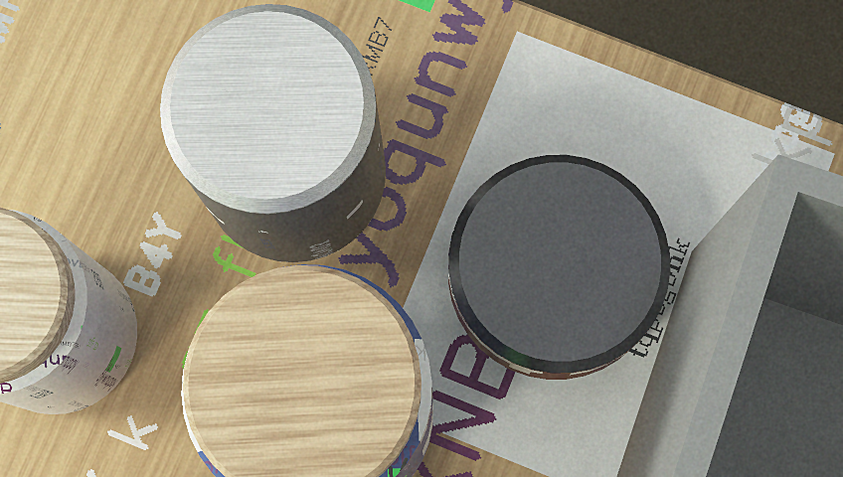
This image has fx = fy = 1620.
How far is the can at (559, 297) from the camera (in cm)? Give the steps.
Physical size ≈ 8.6 cm
Opposite edges: (559, 155), (559, 379)
Apparent size = 379 - 155 = 224 px
Distance = focal length · physical size / apparent size = 1620 · 8.6 / 224 = 62.2 cm
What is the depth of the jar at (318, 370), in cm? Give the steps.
Physical size ≈ 7.9 cm
Opposite edges: (183, 370), (429, 370)
Apparent size = 429 - 183 = 246 px
Distance = focal length · physical size / apparent size = 1620 · 7.9 / 246 = 52.0 cm
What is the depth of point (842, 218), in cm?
49.3
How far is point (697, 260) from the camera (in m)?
0.615
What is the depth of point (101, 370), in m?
0.602
